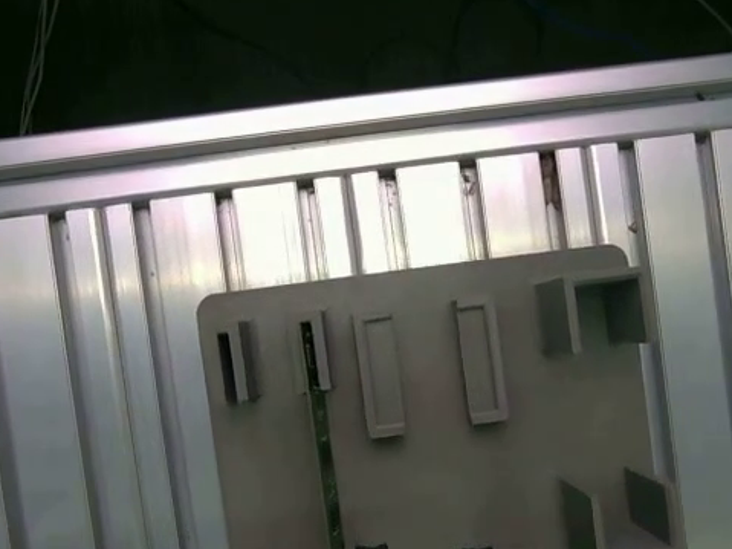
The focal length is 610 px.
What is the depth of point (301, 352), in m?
0.266
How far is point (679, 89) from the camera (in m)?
0.299
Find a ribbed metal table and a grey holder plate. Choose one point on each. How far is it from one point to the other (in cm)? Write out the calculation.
Ribbed metal table: at (69, 473), depth: about 28.8 cm
Grey holder plate: at (526, 473), depth: about 28.9 cm
Gap across the image: about 21.9 cm
Depth gap = 28.9 - 28.8 = 0.1 cm
Straight-line distance = sqrt(gap across the image^2 + depth gap^2) = sqrt(21.9^2 + 0.1^2) = 21.9 cm
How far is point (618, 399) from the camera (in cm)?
29.1
